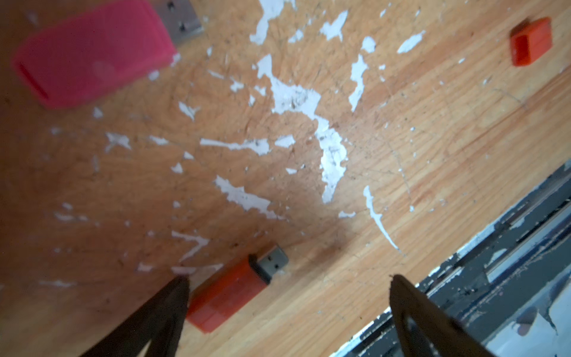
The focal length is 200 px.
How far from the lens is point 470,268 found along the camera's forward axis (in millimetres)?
160

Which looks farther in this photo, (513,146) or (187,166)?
(513,146)

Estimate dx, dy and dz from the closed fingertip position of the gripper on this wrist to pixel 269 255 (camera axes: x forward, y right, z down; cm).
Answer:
(0.7, -1.0, -1.1)

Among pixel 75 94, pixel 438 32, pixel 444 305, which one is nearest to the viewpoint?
pixel 75 94

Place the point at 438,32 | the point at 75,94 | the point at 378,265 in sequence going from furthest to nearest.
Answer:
1. the point at 378,265
2. the point at 438,32
3. the point at 75,94

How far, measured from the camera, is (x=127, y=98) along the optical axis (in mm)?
72

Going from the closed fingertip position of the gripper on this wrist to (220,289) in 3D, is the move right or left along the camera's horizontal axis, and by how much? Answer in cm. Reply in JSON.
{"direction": "left", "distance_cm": 3.3}

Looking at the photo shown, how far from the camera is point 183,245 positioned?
91 millimetres

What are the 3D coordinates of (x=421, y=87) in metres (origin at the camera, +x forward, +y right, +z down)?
(0.103, 0.068, -0.041)

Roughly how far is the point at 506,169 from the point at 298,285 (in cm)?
15.9

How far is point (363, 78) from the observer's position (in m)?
0.093

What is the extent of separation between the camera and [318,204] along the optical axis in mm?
103

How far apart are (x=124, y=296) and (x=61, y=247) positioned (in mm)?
31

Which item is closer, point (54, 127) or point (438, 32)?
point (54, 127)

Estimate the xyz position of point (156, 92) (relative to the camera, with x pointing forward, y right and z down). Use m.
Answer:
(0.074, -0.049, -0.028)

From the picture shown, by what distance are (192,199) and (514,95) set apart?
0.191 meters

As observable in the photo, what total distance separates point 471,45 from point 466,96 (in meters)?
0.024

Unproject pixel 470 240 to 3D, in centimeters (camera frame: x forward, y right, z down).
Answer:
(15.1, 13.7, 4.8)

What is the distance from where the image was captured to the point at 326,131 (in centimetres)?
9.5

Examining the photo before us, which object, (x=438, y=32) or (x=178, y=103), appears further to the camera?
(x=438, y=32)

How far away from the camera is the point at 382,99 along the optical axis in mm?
99

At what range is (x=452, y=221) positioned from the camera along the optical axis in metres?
0.135

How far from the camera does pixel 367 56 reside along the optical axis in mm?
91

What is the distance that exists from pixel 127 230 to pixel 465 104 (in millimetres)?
180

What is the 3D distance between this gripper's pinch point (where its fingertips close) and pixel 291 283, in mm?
17

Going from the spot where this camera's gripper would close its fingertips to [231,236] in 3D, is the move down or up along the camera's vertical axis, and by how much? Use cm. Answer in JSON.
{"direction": "up", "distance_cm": 2.2}

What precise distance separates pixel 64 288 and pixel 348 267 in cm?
13.4
